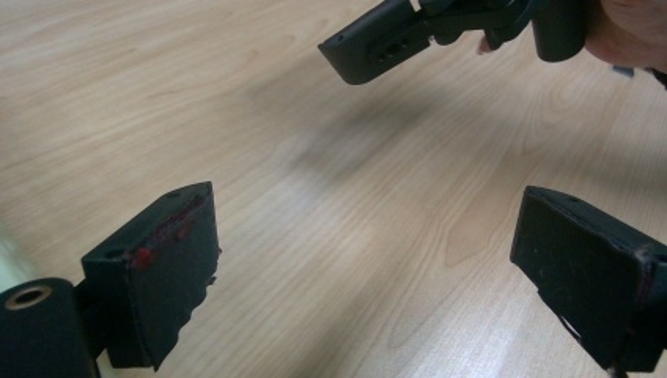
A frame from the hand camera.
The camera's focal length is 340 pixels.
When point column 368, row 24 and point column 395, row 148 are compared by distance to the camera, the closer is point column 368, row 24.
From the camera's viewpoint, the farther of point column 516, row 164 and point column 604, row 306 is point column 516, row 164.
Depth comparison of point column 568, row 145 and point column 117, row 311: the farther is point column 568, row 145.
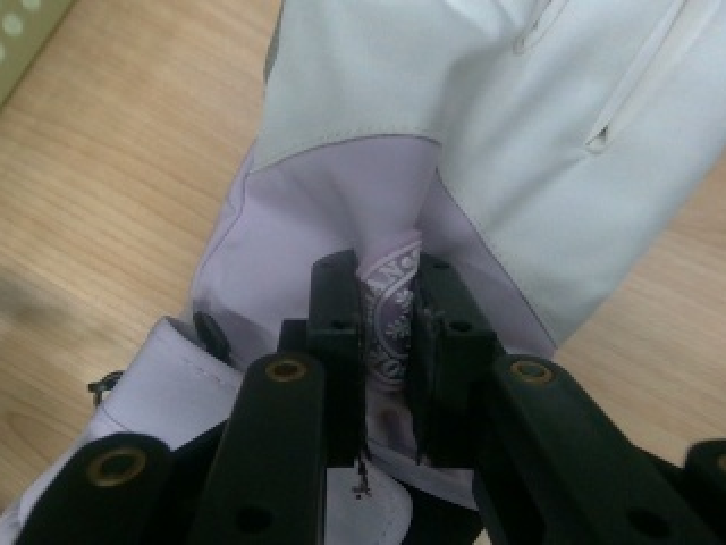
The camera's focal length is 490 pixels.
When point column 368, row 169 and point column 656, row 275 are compared by distance to the camera, the closer is point column 368, row 169.
From the camera's viewpoint, the farther of point column 563, row 194 and point column 715, row 421 is point column 715, row 421.
Depth comparison of point column 652, row 350 and point column 491, row 455: the farther is point column 652, row 350.
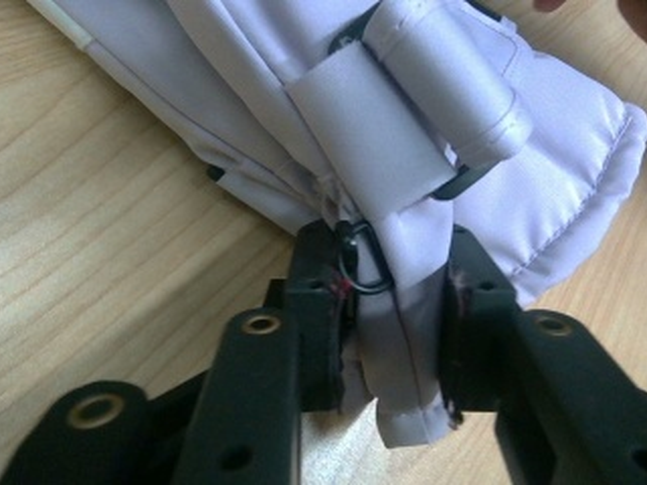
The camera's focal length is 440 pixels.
When point column 91, row 209 and point column 334, row 87 are compared by distance to the camera, the closer is point column 334, row 87.
From the camera's viewpoint, the farther of point column 474, row 352 and point column 474, row 207 is point column 474, row 207.
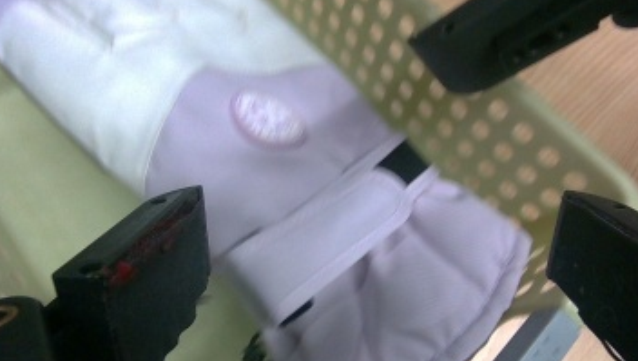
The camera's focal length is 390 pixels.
When point column 361, row 222 and point column 171, row 218 are compared by distance to the camera, the closer is point column 171, row 218.
From the camera's viewpoint, the farther of point column 464, row 164 and point column 185, row 196 is point column 464, row 164.
